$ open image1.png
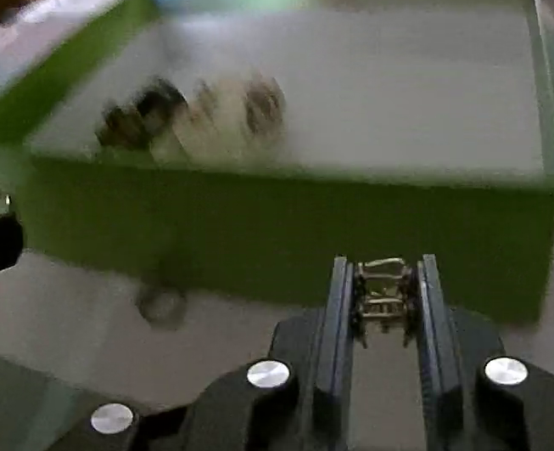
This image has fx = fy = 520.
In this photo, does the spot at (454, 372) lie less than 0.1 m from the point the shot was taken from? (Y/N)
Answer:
Y
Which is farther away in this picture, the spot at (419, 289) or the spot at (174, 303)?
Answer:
The spot at (174, 303) is the farther one.
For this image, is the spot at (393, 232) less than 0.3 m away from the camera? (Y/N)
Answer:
Y
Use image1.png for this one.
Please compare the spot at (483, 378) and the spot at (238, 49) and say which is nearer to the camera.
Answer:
Looks like the spot at (483, 378).
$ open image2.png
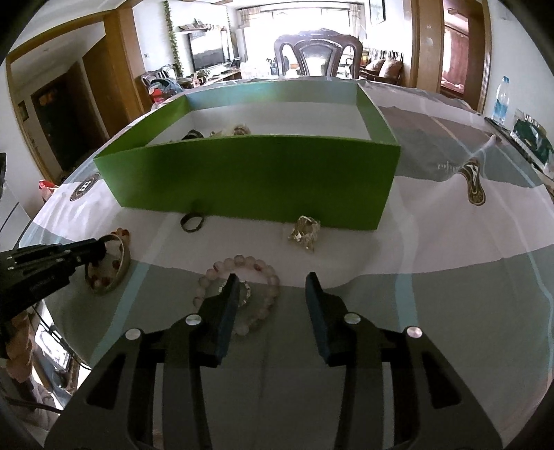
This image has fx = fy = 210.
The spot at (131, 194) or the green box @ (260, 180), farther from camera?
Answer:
The spot at (131, 194) is deeper.
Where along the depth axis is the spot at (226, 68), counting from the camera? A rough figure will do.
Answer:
3.89 m, roughly.
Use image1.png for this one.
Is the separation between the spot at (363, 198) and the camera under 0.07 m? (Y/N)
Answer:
N
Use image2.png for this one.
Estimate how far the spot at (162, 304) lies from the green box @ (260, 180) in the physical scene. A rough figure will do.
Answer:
They're about 0.11 m apart.
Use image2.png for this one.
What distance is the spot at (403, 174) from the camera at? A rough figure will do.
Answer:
0.20 m from the camera.
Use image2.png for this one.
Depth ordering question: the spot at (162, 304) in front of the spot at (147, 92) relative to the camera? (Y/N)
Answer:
Y
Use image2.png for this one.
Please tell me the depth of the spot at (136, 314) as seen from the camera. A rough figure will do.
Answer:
Depth: 0.13 m.
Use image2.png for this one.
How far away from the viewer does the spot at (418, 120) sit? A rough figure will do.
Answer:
The depth is 0.33 m.
